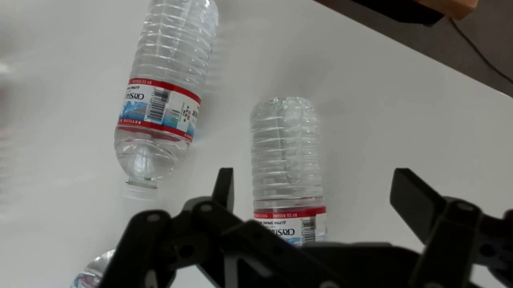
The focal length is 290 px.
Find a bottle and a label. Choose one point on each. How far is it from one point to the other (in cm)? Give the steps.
Bottle: at (289, 206), depth ≈ 24.2 cm
Label: at (161, 105), depth ≈ 24.4 cm
Offset in the image plane ≈ 13.5 cm
Depth offset = 24.4 - 24.2 = 0.2 cm
Total distance = √(offset in the image plane² + depth offset²) = √(13.5² + 0.2²) = 13.5 cm
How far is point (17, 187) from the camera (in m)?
0.281
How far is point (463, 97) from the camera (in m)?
0.337
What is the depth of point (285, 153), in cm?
24.9
